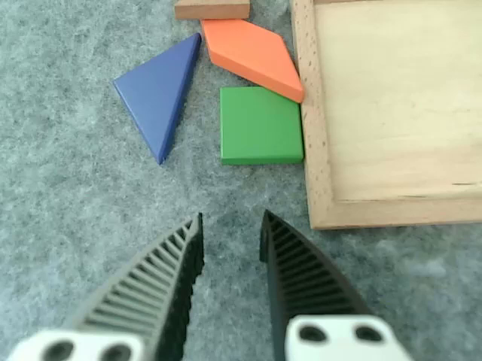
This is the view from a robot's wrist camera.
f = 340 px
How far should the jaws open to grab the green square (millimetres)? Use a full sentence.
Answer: The green square measures 34 millimeters across.
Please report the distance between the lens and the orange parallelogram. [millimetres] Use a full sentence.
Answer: The distance from the camera to the orange parallelogram comes out to 149 millimeters.
